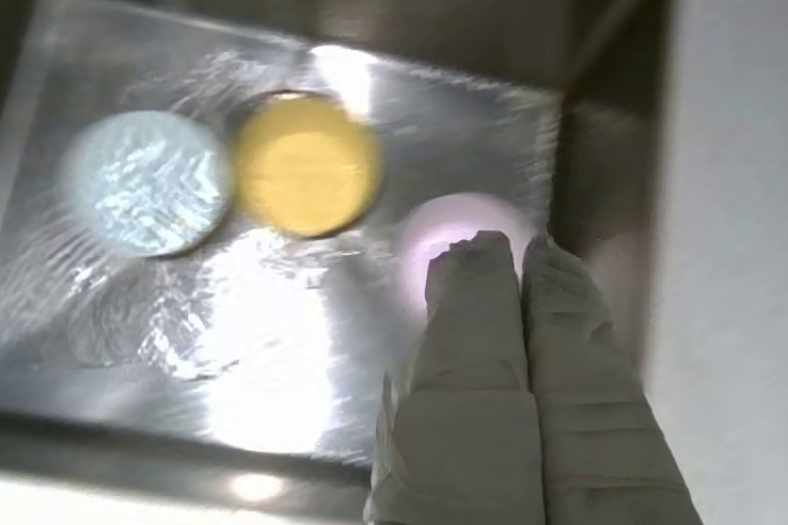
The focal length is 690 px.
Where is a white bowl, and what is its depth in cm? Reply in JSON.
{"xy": [147, 184], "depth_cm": 57.0}
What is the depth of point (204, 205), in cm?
57.3
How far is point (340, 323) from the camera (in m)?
0.60
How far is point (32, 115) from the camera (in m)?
0.60
